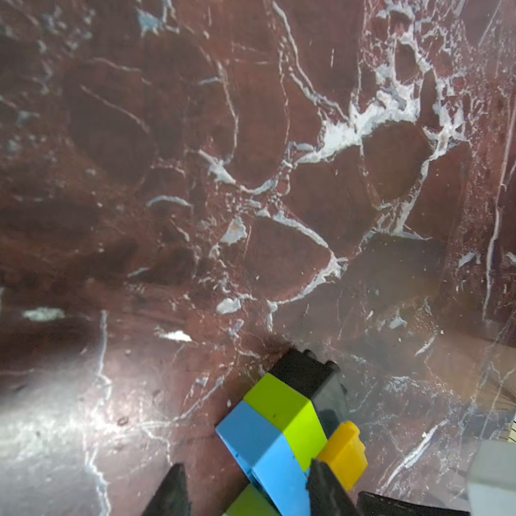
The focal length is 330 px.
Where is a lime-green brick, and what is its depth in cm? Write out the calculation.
Pixel: (280, 404)
Edge pixels: (278, 429), (310, 402)
Span in the image = √((310 − 278)² + (429 − 402)²) = 42 px
Actual span ≈ 1.9 cm
Depth = focal length × actual span ÷ span in the image = 330 × 1.9 ÷ 42 = 14.9 cm
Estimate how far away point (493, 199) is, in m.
0.316
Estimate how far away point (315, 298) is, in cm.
18.9
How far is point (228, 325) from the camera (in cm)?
15.6
